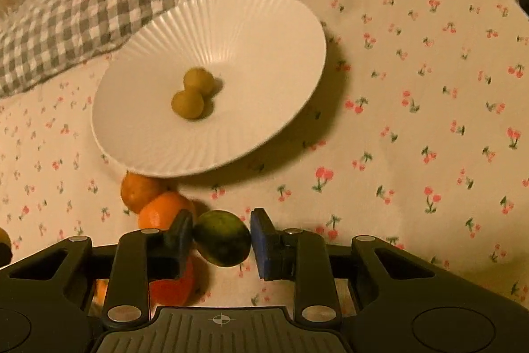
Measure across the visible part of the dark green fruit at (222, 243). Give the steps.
Actual span: about 2.4 cm
Edge pixels: (222, 210), (222, 267)
Apparent span = 267 - 210 = 57 px
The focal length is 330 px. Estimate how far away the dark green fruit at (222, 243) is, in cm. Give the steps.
Distance from the camera = focal length * actual span / apparent span = 330 * 2.4 / 57 = 13.9 cm
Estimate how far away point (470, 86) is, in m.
0.208
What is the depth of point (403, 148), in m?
0.208
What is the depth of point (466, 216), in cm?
16.5
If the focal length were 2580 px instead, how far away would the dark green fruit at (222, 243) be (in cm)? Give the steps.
Distance from the camera = focal length * actual span / apparent span = 2580 * 2.4 / 57 = 108.6 cm
